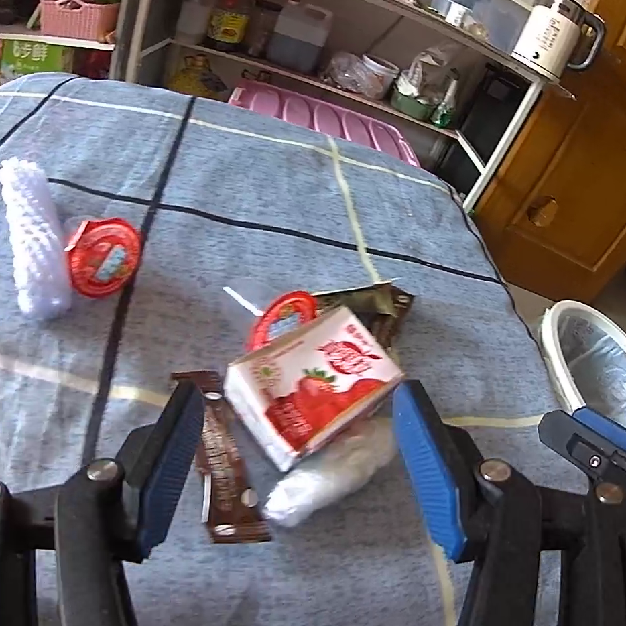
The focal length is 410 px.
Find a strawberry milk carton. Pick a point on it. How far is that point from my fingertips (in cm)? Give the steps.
Where the fingertips would meet: at (295, 390), depth ~ 13.1 cm
Strawberry milk carton: at (326, 373), depth ~ 19.0 cm
Ahead = object depth - fingertip depth = 19.0 - 13.1 = 5.9 cm
Right of the fingertips ~ 1.4 cm
Down from the fingertips ~ 0.8 cm
Total distance = sqrt(ahead**2 + right**2 + down**2) = sqrt(5.9**2 + 1.4**2 + 0.8**2) = 6.1 cm
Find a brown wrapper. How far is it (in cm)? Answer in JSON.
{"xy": [233, 519], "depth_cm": 14.7}
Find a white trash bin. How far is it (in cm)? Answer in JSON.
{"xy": [598, 370], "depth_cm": 44.0}
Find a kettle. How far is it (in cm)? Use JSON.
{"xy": [549, 37], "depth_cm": 74.1}
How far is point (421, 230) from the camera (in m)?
0.393
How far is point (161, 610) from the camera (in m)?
0.116
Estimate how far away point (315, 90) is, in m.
1.220
